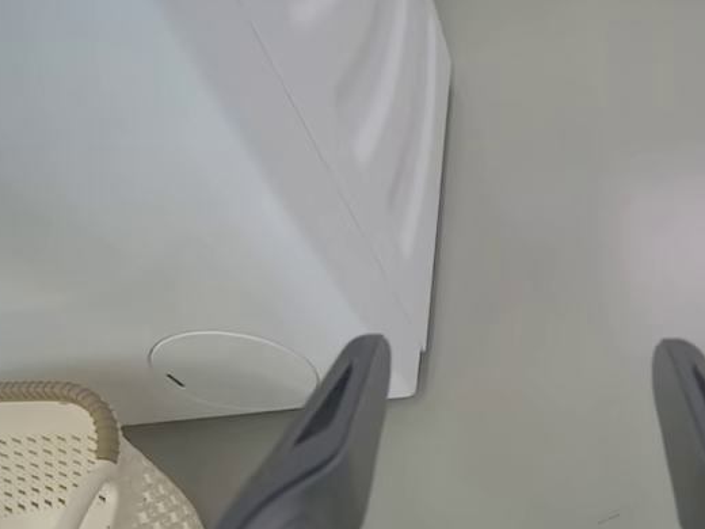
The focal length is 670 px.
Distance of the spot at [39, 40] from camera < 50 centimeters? Yes.
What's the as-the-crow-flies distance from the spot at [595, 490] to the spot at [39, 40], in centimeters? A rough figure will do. 36 centimeters.
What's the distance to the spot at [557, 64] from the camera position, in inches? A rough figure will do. 26 inches.
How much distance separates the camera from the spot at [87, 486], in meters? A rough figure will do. 0.37 meters.
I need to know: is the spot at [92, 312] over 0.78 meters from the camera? No.
